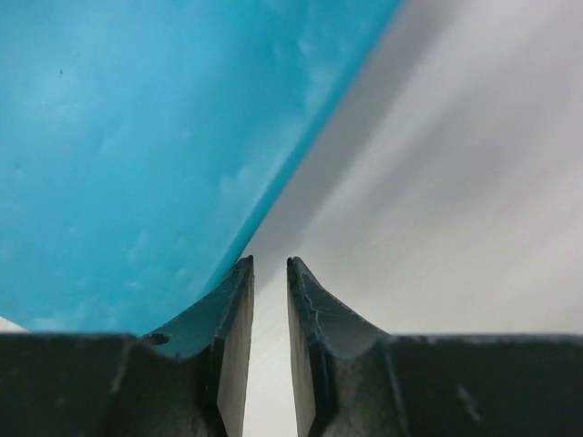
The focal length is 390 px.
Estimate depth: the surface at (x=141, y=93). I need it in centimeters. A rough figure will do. 15cm
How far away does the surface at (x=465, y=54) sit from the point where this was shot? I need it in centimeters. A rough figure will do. 17cm
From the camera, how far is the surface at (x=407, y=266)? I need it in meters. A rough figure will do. 0.21m
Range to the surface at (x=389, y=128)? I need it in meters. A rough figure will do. 0.18m
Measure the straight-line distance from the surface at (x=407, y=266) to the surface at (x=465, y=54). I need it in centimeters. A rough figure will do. 10cm
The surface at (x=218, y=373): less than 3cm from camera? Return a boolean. false
